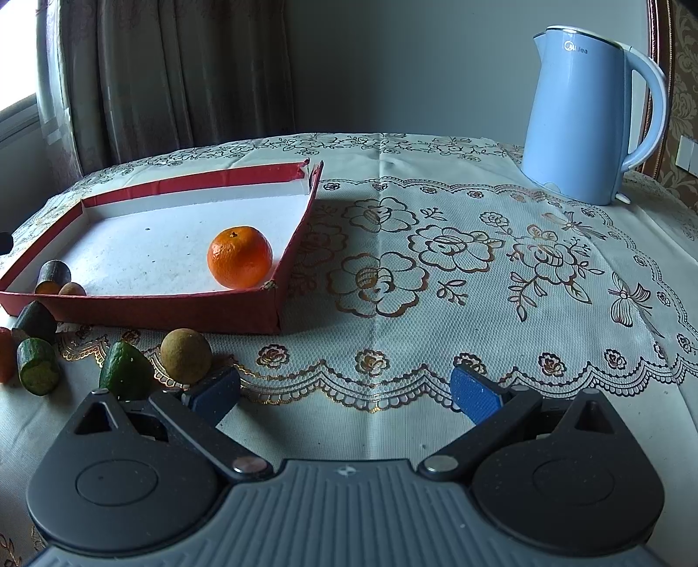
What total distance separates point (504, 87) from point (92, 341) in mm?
1087

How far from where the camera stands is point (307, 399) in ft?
0.500

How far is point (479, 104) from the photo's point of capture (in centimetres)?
83.3

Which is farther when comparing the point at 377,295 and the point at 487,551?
the point at 377,295

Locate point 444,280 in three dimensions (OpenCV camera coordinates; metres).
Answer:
(0.068, -0.007, 0.217)

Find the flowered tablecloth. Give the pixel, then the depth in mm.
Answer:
[436,305], 197 mm

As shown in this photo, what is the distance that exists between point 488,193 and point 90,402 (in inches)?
14.83

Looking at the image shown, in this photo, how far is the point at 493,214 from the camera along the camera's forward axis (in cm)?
29.4

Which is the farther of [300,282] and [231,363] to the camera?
[300,282]

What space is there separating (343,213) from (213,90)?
0.861m

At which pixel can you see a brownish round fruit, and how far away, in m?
(186, 356), 0.146 m

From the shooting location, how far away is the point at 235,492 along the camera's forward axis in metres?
0.048

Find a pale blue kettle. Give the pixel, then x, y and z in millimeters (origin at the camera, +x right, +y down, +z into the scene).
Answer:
(580, 127), at (291, -202, 288)

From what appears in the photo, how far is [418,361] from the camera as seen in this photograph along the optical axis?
0.165 metres

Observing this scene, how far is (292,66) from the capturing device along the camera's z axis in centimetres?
105.3

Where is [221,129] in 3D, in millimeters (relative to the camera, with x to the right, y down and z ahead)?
(-401, -519, 911)

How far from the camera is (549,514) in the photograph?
0.036 meters

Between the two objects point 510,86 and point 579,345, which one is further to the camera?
point 510,86

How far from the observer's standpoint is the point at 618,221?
296 millimetres

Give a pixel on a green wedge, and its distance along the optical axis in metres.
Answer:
(125,369), 0.134 metres

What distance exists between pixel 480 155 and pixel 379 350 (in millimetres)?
400

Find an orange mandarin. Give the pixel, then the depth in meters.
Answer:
(239, 257), 0.195 meters
